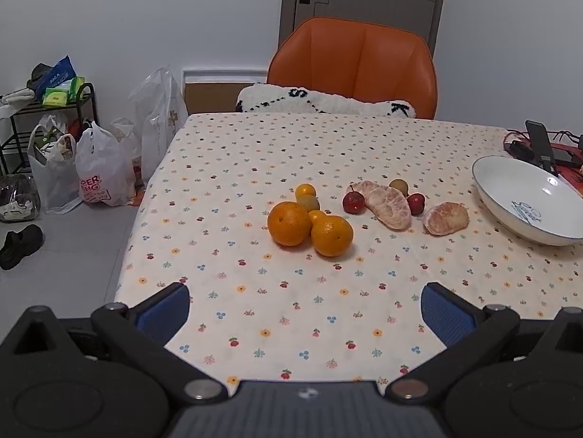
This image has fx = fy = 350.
open gripper how much for the smooth round orange at <288, 221>?
0.041 m
Distance of the rack at <17, 142> relative to the white plate at <536, 204>?
2.363 m
